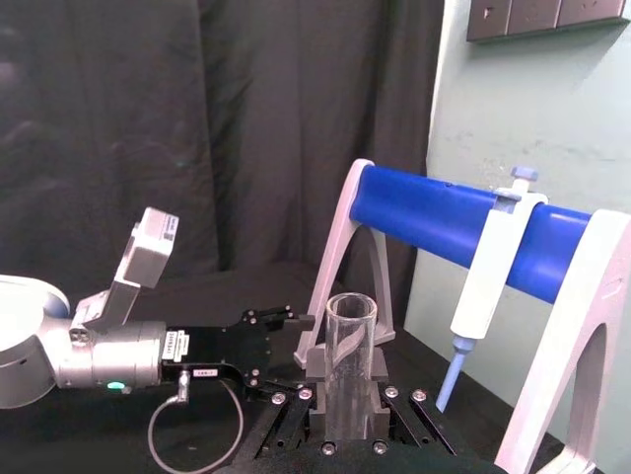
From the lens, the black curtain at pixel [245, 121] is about 75 centimetres away.
